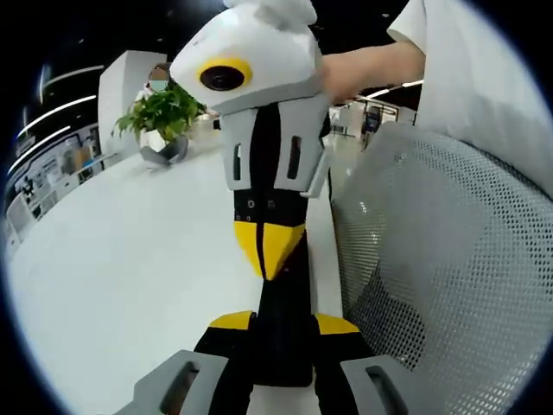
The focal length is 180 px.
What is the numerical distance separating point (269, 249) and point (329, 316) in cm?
6.4

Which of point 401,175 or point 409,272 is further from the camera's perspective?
point 401,175

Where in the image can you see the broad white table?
(121, 259)

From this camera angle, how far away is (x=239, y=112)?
11.2 cm

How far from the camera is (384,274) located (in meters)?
0.158

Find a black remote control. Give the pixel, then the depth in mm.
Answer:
[283,346], 85 mm

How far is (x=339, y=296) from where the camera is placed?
0.143m

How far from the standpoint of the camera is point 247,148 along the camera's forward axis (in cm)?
12.0

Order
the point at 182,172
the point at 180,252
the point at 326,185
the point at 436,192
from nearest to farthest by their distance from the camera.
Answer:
1. the point at 436,192
2. the point at 180,252
3. the point at 326,185
4. the point at 182,172

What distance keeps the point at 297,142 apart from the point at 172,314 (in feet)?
0.539

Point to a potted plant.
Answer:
(164, 111)

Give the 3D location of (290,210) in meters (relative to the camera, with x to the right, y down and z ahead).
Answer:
(0.003, -0.007, 0.119)

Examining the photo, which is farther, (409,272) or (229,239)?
(229,239)

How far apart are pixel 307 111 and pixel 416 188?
0.136m

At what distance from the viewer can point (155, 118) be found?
15.89 inches

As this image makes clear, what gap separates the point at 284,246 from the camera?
0.127 metres

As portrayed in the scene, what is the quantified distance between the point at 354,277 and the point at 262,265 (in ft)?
0.346

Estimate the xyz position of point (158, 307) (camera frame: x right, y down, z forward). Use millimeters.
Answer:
(-112, 76, 119)

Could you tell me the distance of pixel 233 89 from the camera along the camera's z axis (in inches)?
3.13

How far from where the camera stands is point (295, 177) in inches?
4.54
